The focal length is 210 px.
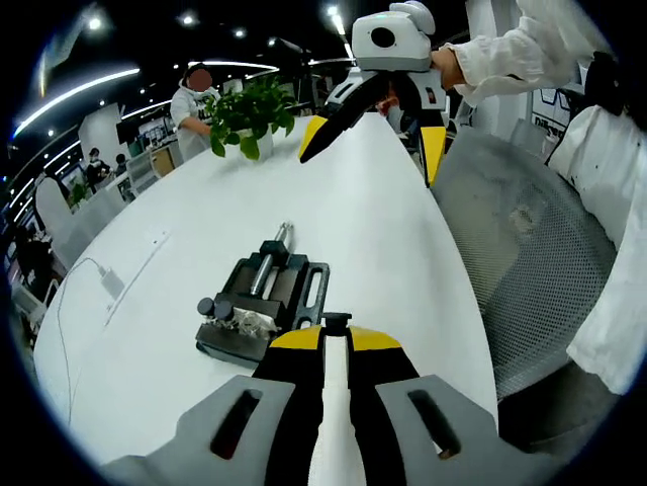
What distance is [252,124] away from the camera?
1.920ft

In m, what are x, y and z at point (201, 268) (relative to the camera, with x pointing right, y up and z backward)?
(-0.209, -0.053, -0.301)

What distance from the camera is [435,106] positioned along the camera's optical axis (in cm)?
13.9

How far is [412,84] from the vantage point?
0.153 m

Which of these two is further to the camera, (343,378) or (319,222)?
(319,222)

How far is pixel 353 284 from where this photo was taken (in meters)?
0.256

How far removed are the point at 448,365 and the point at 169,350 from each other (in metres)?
0.320

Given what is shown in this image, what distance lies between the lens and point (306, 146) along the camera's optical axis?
7.38 inches

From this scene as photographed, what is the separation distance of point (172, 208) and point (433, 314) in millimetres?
705

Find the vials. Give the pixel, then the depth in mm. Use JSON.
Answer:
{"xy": [223, 311], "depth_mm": 164}

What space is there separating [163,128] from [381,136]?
592.9 cm

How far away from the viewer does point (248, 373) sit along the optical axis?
0.171 metres

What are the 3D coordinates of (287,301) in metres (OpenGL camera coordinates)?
(-0.044, -0.067, -0.212)

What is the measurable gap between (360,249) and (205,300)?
21.3 cm

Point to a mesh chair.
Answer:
(515, 233)

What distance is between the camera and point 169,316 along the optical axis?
0.225m

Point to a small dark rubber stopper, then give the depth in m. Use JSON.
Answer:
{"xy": [337, 322], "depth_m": 0.120}

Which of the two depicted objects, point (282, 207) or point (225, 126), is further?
point (225, 126)

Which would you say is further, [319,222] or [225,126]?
[225,126]

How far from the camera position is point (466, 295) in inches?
8.50

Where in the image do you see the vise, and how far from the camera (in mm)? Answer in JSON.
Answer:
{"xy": [303, 294], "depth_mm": 239}
